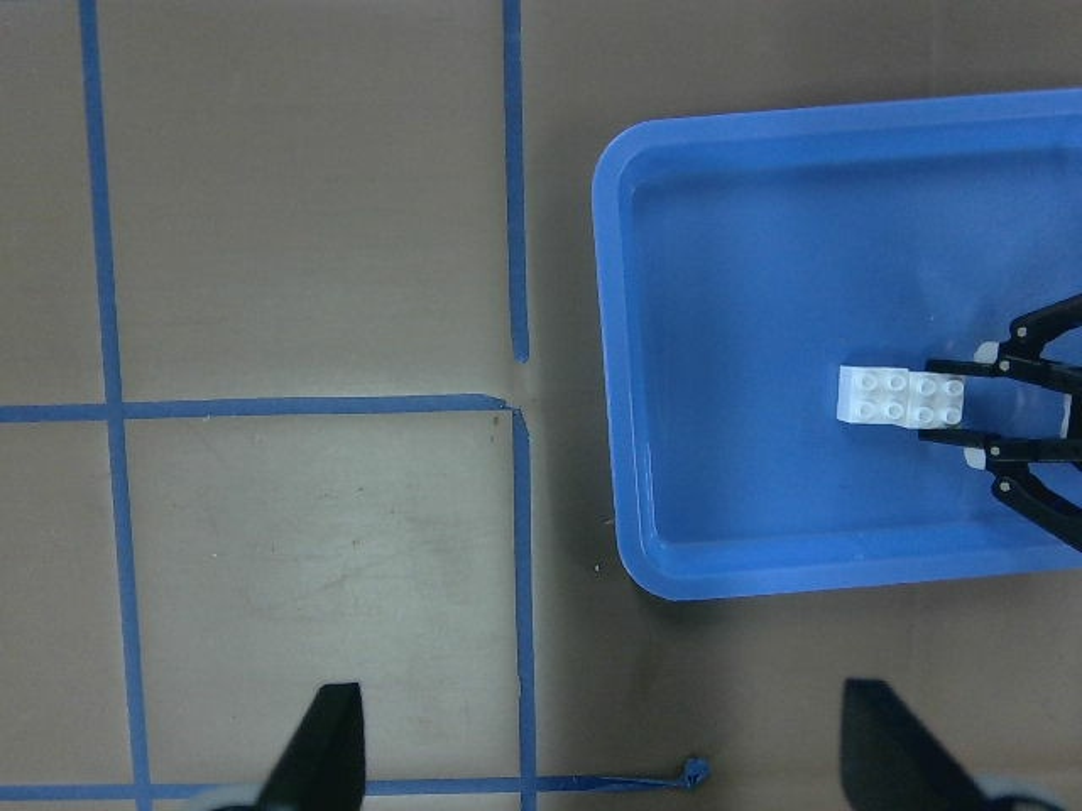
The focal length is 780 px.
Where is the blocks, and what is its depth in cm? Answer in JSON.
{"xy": [901, 394], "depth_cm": 44.3}
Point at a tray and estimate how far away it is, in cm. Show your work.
Position in the image: (746, 254)
Edge pixels: (833, 106), (869, 585)
Size in pixels = √((869 − 833)² + (585 − 106)²) = 480 px
True size ≈ 26.5 cm
Depth = focal length × true size ÷ size in pixels = 780 × 26.5 ÷ 480 = 43.1 cm
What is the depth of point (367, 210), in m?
0.457
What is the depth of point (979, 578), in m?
0.477
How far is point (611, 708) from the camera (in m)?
0.485
